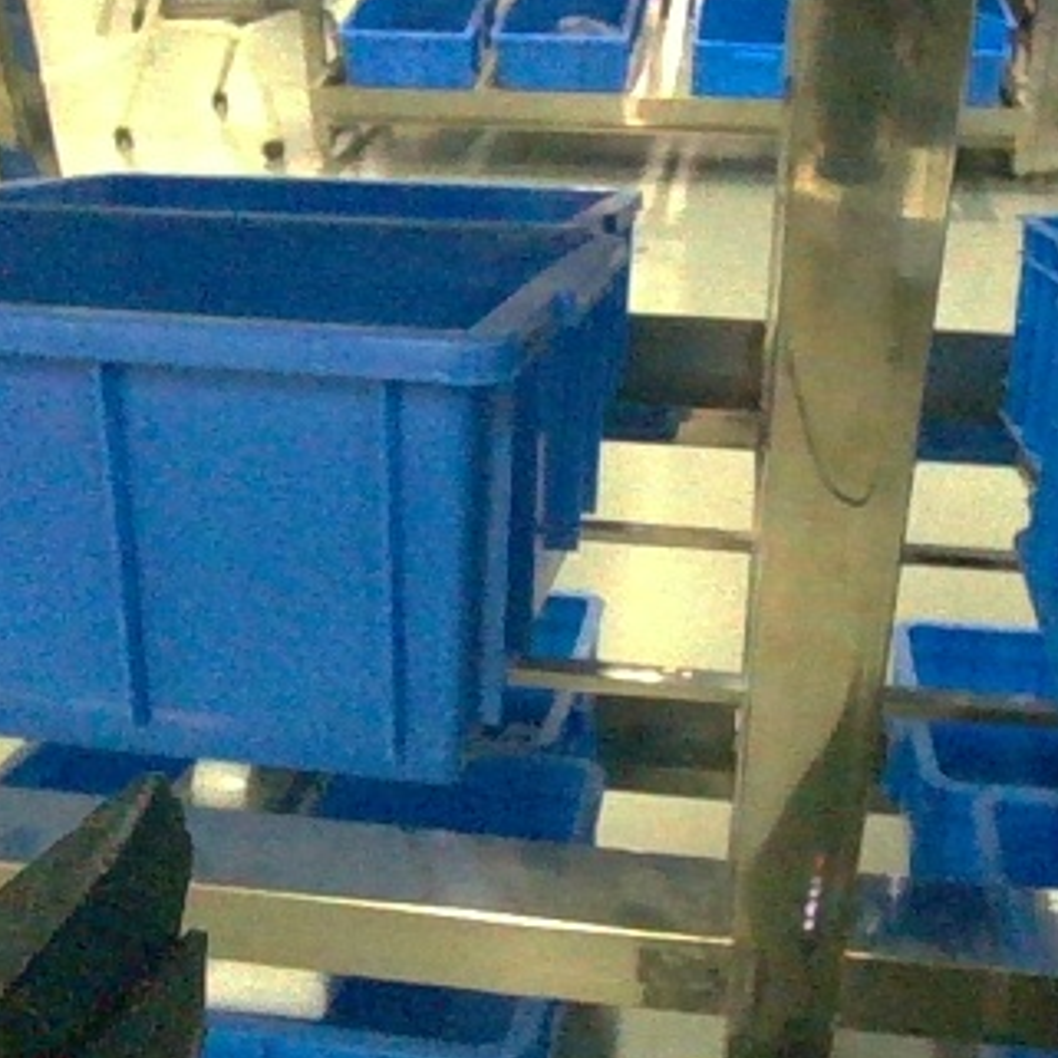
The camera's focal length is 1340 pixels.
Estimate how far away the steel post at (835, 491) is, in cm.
35.1
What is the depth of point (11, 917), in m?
0.081
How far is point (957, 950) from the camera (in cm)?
44.4
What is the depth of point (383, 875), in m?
0.463
